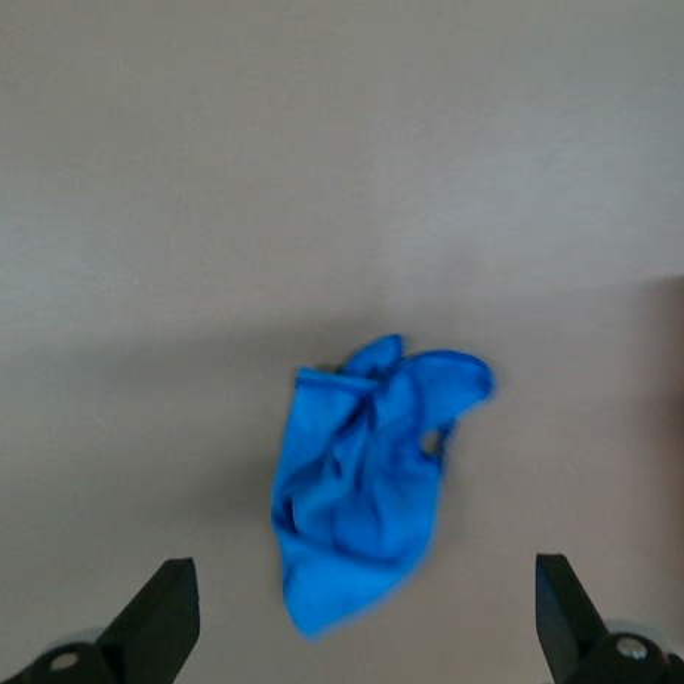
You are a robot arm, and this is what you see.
fingertip approach distance the rag near [369, 486] = 15.8 cm
